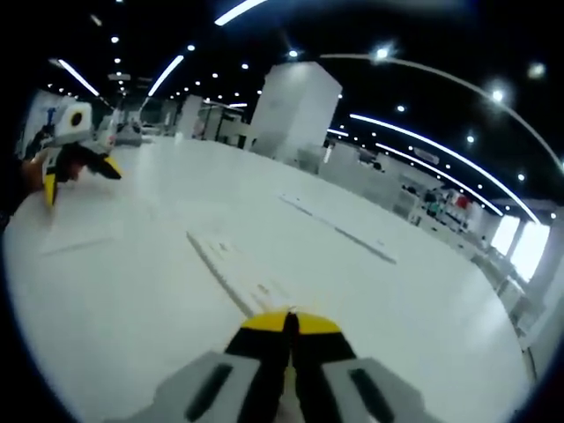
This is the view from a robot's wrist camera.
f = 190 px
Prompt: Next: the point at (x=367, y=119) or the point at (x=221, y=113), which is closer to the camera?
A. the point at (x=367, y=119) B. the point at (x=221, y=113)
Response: A.

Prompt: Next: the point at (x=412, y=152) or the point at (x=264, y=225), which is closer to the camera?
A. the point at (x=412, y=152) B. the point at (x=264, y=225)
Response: B.

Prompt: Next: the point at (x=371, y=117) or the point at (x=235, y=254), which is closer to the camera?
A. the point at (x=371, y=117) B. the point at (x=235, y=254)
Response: B.

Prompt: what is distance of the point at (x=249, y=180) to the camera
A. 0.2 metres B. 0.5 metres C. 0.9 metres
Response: B.

